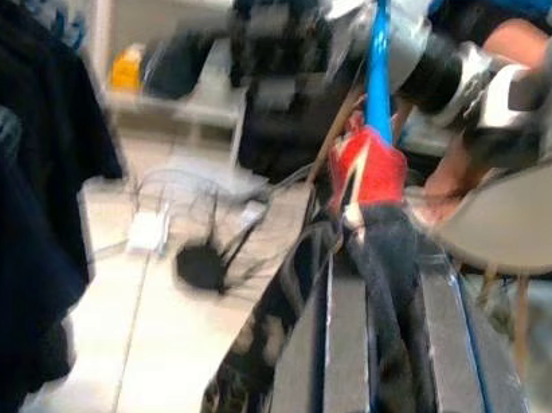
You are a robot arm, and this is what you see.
### From this vantage point, how far off is the point at (451, 319) (cm)? Just the number.
7.9

### Estimate the camera's range to the point at (63, 85). Give it in cm. Just the number.
61.0

### If I'm looking through this camera, how far away is the point at (457, 346) (cm)? Just the number.
7.5

### The point at (262, 101) — depth (cm)? Just the number.
30.6

